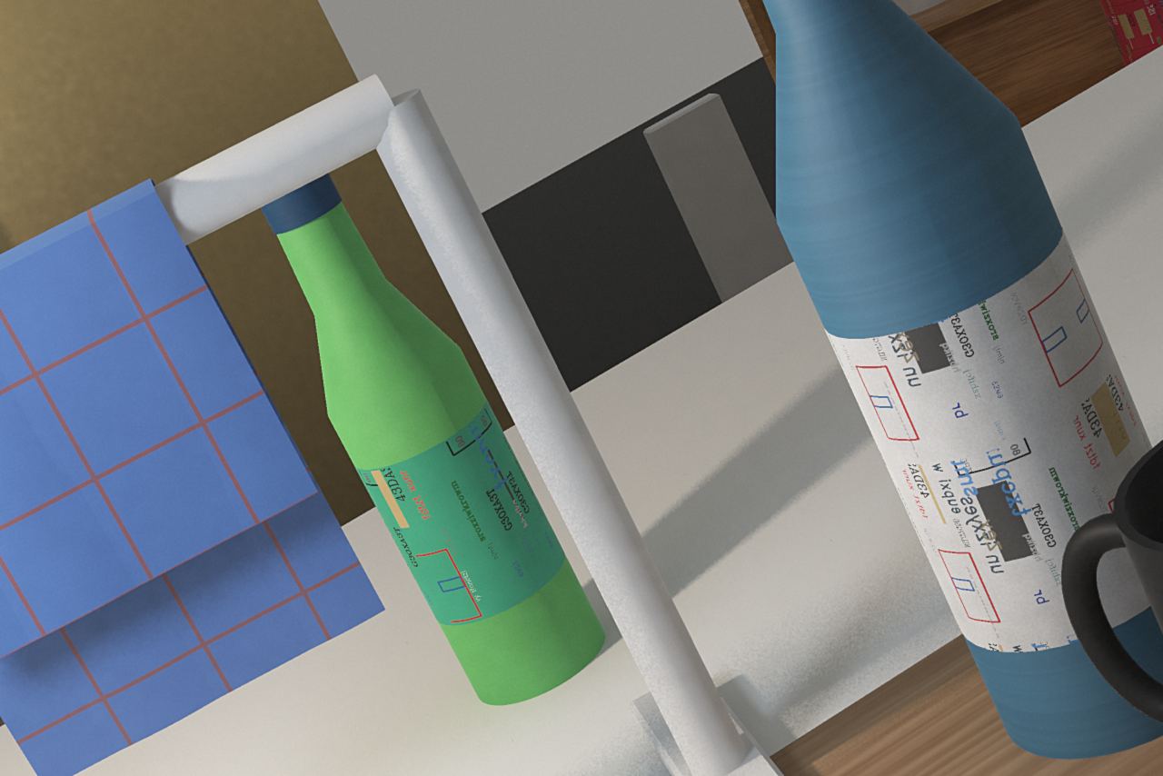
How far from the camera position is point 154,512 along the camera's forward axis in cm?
66.3

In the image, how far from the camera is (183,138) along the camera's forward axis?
84.86 inches

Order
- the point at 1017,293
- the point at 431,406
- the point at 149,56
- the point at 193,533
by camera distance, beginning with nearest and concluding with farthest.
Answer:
the point at 1017,293 → the point at 193,533 → the point at 431,406 → the point at 149,56

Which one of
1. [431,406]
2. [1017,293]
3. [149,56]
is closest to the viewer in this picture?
[1017,293]

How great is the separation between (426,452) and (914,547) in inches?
7.72

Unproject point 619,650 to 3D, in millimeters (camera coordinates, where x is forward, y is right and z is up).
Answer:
(893, 16, -108)

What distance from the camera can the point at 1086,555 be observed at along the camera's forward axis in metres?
0.601

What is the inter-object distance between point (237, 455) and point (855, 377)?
0.189 metres

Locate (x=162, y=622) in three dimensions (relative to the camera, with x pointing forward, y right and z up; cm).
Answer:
(70.3, -13.6, -7.6)

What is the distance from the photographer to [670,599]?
2.352 ft

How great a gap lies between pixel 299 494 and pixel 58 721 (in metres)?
0.116

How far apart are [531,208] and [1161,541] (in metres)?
4.430

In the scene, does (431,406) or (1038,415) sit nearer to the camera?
(1038,415)

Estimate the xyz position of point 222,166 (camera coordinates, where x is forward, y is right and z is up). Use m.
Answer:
(0.653, -0.108, 0.067)

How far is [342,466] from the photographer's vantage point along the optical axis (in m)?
2.259

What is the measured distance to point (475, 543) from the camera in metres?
0.867

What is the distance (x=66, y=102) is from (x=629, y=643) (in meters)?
1.530

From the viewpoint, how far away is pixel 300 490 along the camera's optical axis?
670 mm

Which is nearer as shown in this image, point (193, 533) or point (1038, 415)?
point (1038, 415)

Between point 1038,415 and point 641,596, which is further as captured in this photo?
point 641,596

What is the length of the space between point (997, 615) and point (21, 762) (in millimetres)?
610

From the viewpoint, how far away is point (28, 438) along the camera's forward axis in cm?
65.1

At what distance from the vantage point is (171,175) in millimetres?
2157
